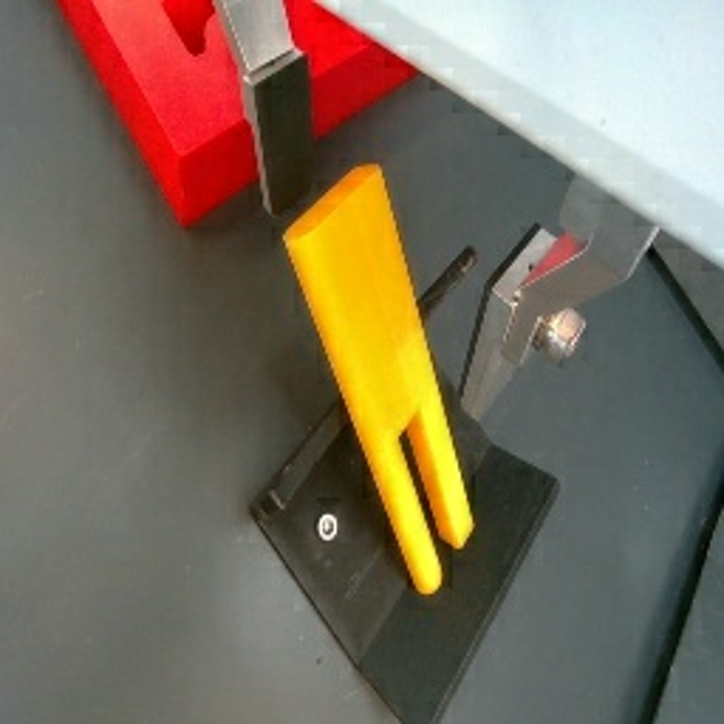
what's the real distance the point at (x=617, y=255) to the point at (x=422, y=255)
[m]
That's roughly 0.204 meters.

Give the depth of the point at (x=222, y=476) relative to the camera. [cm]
Roughly 21.4 centimeters.

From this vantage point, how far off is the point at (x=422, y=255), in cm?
The point at (x=422, y=255) sits about 28.1 centimeters away.

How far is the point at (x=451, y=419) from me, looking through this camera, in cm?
Estimated at 25.4 centimeters.

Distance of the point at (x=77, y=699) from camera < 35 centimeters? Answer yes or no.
Yes

